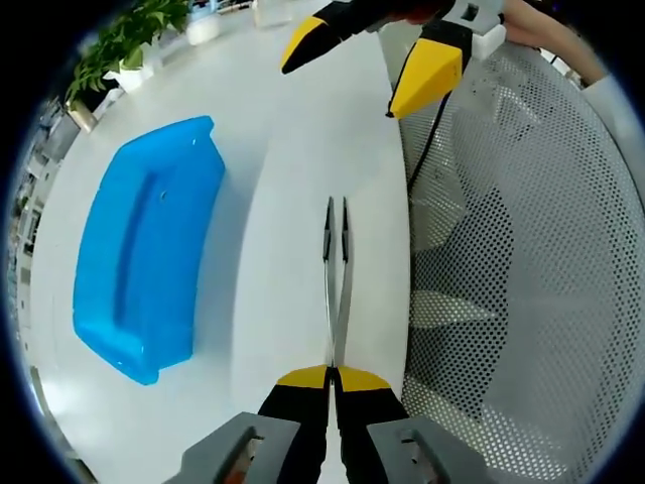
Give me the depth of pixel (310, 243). approx. 5.7 inches
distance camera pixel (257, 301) approx. 5.3 inches
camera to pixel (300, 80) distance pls approx. 7.4 inches
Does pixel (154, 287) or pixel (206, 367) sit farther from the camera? pixel (206, 367)
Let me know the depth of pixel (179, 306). approx. 4.3 inches
